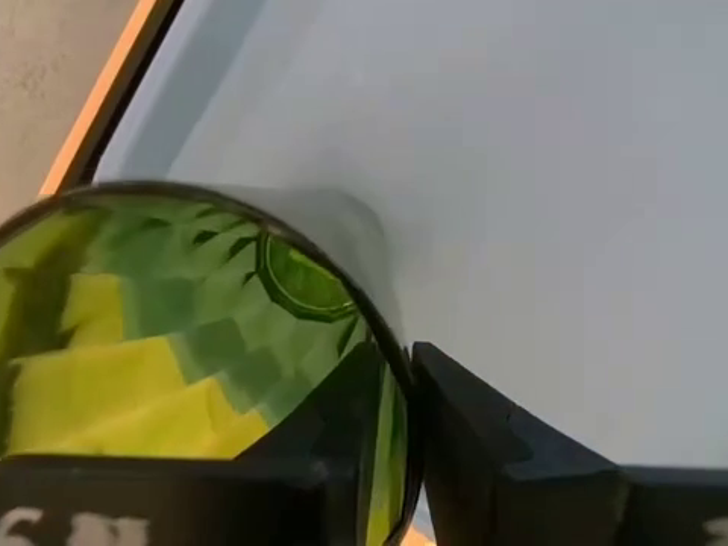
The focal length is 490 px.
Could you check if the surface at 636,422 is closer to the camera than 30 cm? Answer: yes
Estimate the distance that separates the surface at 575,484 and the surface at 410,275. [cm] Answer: ~18.9 cm
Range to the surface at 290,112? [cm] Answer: ~21.7 cm
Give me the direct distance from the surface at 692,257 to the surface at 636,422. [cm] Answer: ~8.3 cm
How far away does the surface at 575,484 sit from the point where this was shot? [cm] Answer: ~4.3 cm
